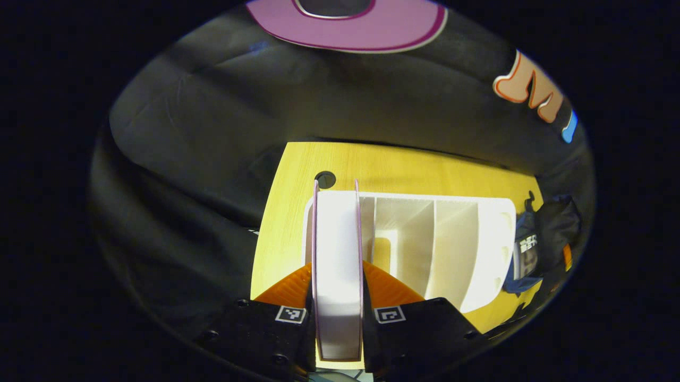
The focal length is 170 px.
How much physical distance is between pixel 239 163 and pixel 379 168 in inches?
15.70

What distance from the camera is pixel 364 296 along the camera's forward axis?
89 millimetres

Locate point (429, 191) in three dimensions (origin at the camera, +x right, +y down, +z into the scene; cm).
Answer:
(24.3, -0.8, 41.7)

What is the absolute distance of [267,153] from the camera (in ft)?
1.522

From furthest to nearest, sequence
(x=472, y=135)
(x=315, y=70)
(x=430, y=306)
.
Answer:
(x=472, y=135) → (x=315, y=70) → (x=430, y=306)

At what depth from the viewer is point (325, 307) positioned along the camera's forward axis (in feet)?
0.305

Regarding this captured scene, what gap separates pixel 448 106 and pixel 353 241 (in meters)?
0.334

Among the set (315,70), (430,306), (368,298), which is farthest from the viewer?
(315,70)

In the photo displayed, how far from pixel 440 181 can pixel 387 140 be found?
0.202 m

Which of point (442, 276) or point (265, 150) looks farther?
point (265, 150)

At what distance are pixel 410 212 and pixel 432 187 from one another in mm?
230

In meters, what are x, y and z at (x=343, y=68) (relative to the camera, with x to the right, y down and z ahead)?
(0.006, -0.236, 0.206)

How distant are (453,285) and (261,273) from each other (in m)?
0.400

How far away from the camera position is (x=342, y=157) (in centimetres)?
46.5

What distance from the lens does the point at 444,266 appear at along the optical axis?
25.2 cm

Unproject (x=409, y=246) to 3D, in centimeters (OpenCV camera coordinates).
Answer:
(12.7, 10.8, 27.9)

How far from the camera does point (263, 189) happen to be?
548 mm

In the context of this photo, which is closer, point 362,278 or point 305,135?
point 362,278

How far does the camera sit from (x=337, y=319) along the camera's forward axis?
8.8 centimetres

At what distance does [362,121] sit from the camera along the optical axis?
1.181ft

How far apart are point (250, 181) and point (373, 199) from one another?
439 mm

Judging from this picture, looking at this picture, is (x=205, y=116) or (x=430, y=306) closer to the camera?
(x=430, y=306)

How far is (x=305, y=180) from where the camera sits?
0.434 m
